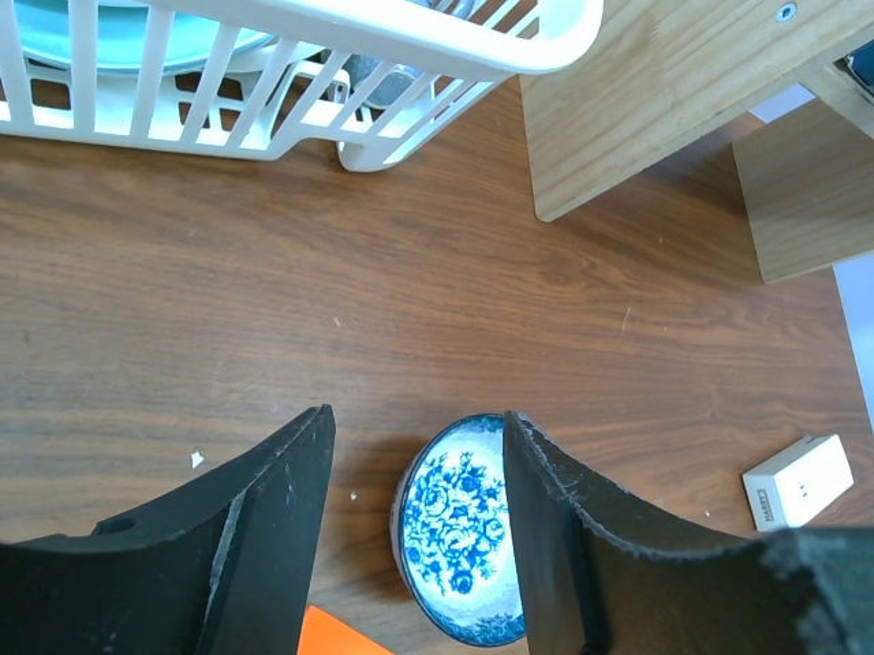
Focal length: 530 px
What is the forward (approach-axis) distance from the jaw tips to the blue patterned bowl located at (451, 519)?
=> 2.0 in
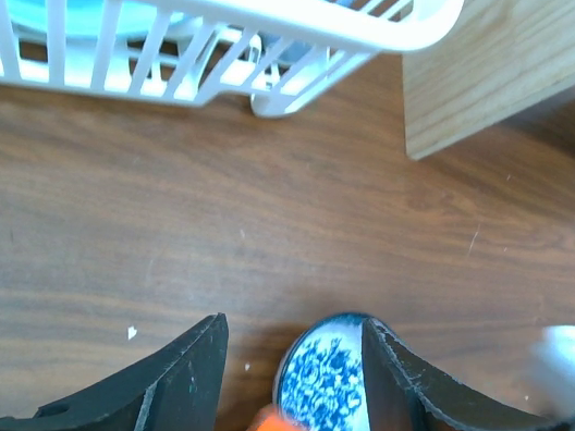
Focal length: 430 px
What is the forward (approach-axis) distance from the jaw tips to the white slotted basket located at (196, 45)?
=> 6.2 in
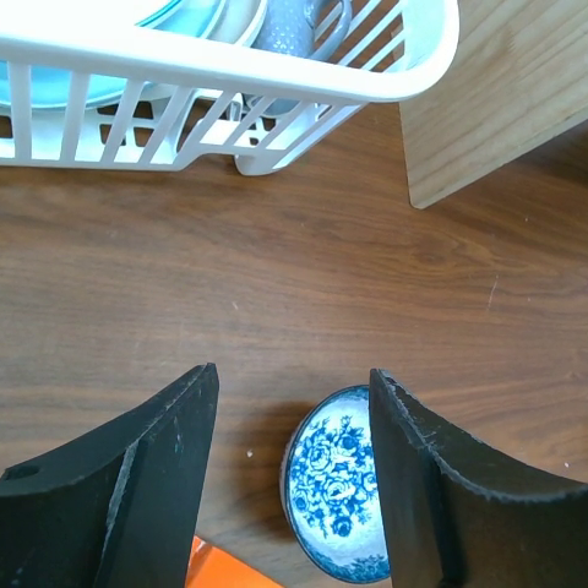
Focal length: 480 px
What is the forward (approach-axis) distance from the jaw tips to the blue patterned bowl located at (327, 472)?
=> 2.1 in
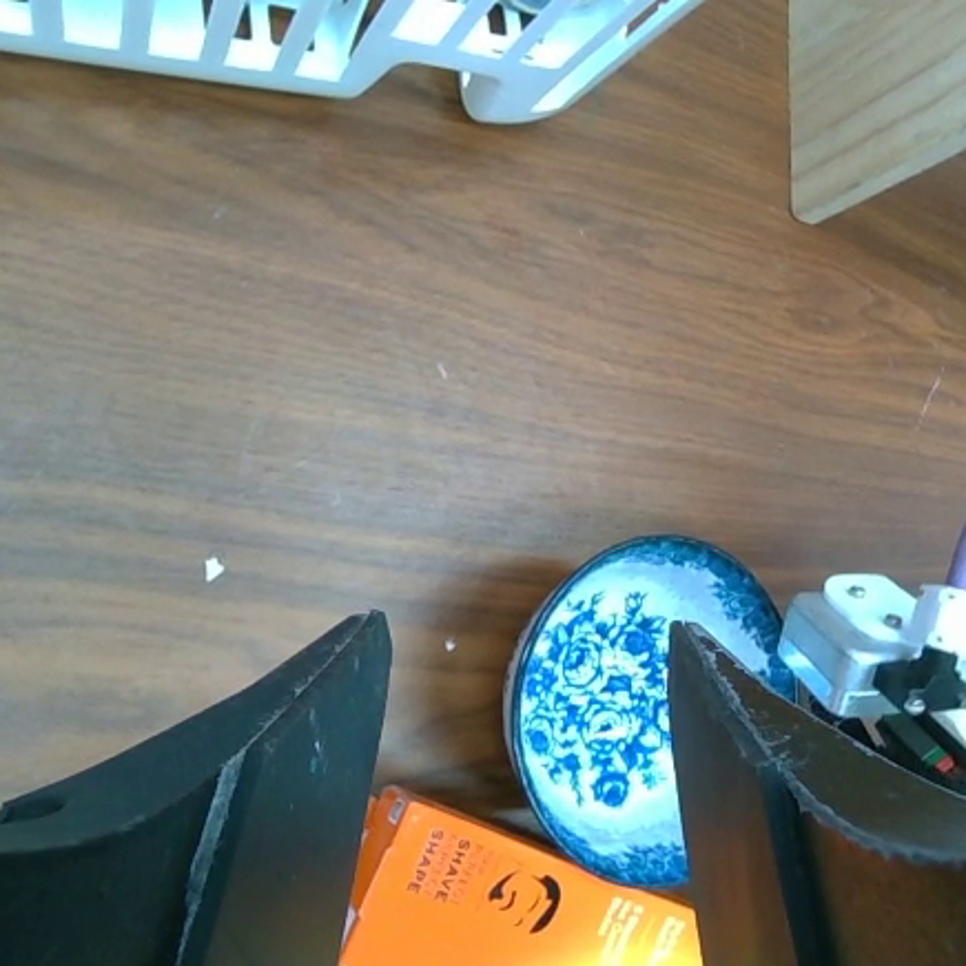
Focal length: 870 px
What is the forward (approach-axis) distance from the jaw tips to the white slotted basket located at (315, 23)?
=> 7.4 in
